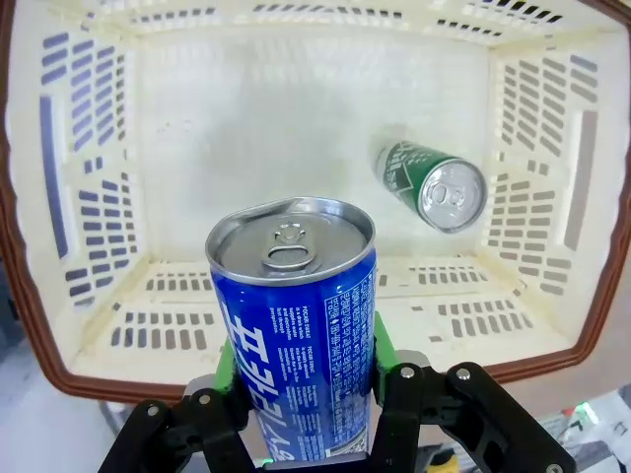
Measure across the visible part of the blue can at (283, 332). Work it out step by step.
True size ≈ 4.6 cm
Edges: (231, 341), (374, 318)
Apparent size = sqrt((374 - 231)^2 + (341 - 318)^2) = 145 px
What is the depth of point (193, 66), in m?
0.300
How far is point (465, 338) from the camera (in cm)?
24.1
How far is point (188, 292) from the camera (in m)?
0.302
